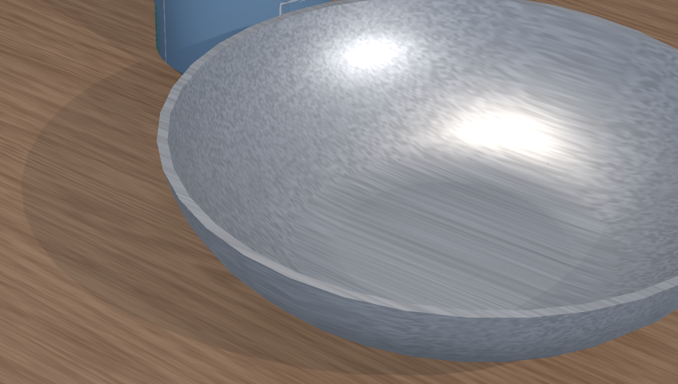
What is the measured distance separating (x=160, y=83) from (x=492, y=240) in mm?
147

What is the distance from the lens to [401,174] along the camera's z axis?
0.52 m

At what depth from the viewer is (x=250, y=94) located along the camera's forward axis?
0.51 metres

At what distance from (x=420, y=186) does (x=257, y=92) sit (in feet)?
0.20

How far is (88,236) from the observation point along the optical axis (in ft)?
1.63

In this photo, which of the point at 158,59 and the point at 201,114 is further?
the point at 158,59

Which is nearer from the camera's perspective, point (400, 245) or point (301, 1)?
point (400, 245)

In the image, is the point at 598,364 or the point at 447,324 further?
the point at 598,364

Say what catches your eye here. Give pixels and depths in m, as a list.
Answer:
- bowl (437, 173): 0.524 m

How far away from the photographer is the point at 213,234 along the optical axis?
42.2cm

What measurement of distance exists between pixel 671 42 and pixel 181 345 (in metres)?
0.25

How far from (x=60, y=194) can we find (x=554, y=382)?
17.1cm

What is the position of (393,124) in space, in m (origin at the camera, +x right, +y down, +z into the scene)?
(0.018, -0.022, 0.534)

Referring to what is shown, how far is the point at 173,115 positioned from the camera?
47.3 cm

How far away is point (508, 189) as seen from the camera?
518 mm

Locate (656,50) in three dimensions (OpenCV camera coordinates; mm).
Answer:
(101, -45, 515)

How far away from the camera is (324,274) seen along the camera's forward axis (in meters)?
0.48

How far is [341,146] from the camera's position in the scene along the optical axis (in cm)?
52.5
